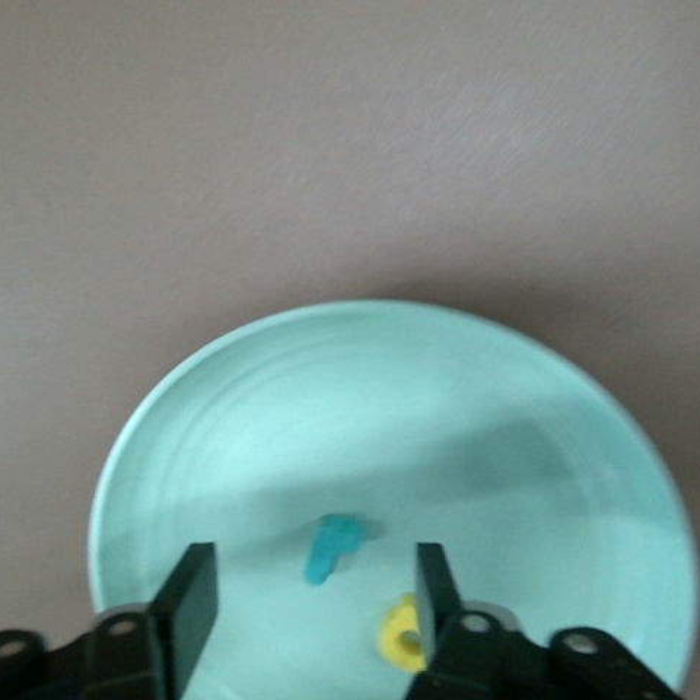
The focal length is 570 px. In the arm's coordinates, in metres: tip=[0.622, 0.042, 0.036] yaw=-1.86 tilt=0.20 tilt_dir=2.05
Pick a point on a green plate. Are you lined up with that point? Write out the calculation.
Green plate: pixel (425, 422)
Where the gripper would land: (335, 510)
Error right in the image ≈ 0.032 m
Error up in the image ≈ 0.033 m
Image right, in the arm's axes = (cos(yaw), sin(yaw)) = (cos(-1.86), sin(-1.86)) = (-0.285, -0.958)
Image up, in the arm's axes = (-sin(yaw), cos(yaw)) = (0.958, -0.285)
Move = error right * image right + error up * image up = 0.032 * (-0.285, -0.958) + 0.033 * (0.958, -0.285) = (0.022, -0.040) m
Target = tip + move = (0.622, 0.042) + (0.022, -0.040) = (0.644, 0.002) m
Length of the move = sqrt(0.022^2 + (-0.040)^2) = 0.046 m
Lined up (within 0.02 m)? 0.046 >= 0.02, so no
